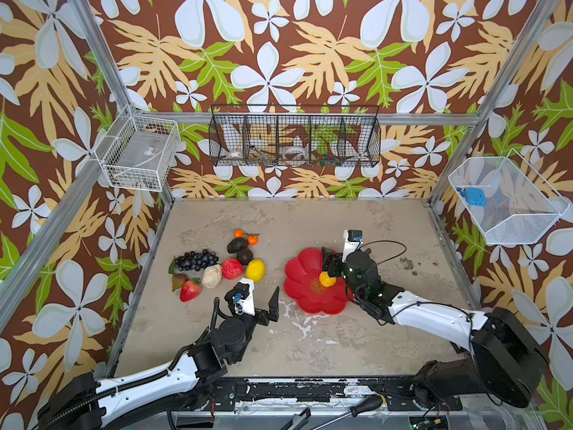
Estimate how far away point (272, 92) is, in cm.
89.0
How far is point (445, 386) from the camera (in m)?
0.599
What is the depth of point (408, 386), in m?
0.768
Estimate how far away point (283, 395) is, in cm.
76.5
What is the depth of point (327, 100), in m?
0.912
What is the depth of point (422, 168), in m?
1.136
